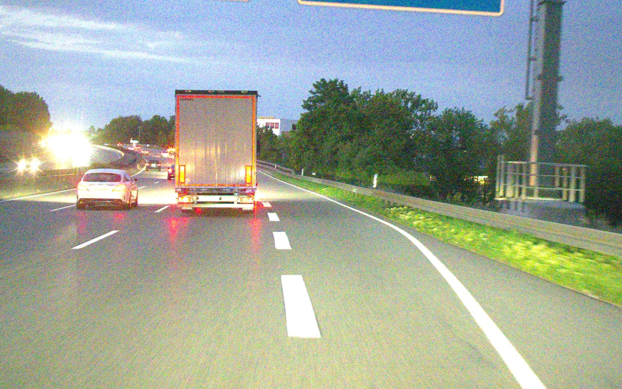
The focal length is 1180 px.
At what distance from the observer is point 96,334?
10.8 metres

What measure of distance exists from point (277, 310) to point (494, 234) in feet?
33.9

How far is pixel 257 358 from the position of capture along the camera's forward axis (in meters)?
9.53

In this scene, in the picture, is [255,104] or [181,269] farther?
[255,104]

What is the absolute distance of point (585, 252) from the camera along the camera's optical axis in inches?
732

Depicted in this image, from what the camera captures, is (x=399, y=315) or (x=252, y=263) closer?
(x=399, y=315)

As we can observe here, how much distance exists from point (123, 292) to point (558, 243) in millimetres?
7764

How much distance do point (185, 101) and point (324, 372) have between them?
26849 mm

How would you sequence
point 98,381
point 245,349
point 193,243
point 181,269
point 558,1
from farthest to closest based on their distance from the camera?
1. point 558,1
2. point 193,243
3. point 181,269
4. point 245,349
5. point 98,381

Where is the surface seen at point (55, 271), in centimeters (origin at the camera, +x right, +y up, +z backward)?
(-367, -110, -1702)

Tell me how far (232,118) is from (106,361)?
2659 cm

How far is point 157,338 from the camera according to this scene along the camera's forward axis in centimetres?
1064

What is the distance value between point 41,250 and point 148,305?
8.55m

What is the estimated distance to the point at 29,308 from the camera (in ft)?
41.5

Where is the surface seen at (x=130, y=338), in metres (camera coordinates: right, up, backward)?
(-1.63, -1.29, -10.71)

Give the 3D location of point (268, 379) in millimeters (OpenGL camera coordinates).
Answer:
(-304, -1329, -8543)

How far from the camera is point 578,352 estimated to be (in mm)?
10015

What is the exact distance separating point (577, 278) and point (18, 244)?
11.3m

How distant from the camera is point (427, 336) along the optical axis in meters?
10.9

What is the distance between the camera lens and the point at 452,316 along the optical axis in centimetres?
1239

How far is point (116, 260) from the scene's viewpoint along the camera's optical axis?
18942 millimetres

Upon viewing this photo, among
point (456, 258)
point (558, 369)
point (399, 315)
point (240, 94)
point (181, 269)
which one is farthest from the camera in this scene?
point (240, 94)

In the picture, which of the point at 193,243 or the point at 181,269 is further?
the point at 193,243
